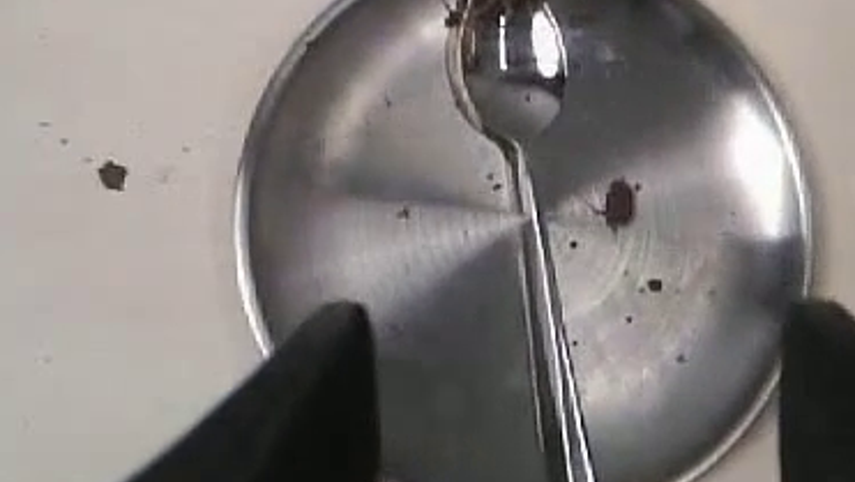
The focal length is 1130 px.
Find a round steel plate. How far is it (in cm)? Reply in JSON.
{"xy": [372, 197], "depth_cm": 37.7}
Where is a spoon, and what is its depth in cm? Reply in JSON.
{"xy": [510, 63], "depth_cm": 39.9}
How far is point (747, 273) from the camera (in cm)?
40.5
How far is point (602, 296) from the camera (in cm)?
39.2
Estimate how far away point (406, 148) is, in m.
0.385
